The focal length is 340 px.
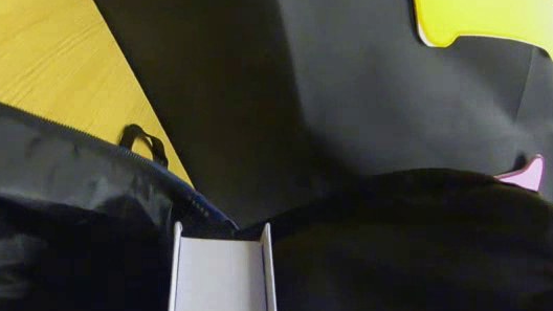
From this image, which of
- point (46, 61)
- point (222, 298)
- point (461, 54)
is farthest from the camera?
point (461, 54)

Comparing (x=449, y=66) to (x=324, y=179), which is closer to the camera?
(x=449, y=66)

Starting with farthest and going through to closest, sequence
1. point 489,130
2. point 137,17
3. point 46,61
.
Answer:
1. point 489,130
2. point 137,17
3. point 46,61

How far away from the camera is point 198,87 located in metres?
0.41

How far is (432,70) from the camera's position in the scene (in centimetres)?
40.6

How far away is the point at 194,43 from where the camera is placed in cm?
36.2

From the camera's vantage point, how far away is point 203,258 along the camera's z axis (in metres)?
0.12

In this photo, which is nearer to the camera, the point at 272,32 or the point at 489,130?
the point at 272,32

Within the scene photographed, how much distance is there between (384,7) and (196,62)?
0.761ft

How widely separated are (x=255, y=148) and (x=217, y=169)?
0.235 feet

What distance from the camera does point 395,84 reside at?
423 millimetres

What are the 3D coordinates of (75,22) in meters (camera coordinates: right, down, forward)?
(-0.183, -0.168, 0.270)

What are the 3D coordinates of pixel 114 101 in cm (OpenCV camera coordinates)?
(-16.5, -7.4, 32.4)

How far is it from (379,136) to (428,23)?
0.20 metres

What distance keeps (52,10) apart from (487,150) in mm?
600

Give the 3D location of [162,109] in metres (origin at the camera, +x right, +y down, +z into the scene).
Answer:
(-0.144, -0.074, 0.422)

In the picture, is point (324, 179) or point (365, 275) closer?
point (365, 275)

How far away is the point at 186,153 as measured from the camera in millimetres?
478

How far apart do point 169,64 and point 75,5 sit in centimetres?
14.0

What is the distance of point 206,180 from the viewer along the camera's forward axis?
515mm

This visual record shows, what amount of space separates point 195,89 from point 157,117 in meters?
0.07

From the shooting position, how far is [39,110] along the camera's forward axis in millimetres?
200

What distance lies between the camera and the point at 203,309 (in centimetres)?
10.3
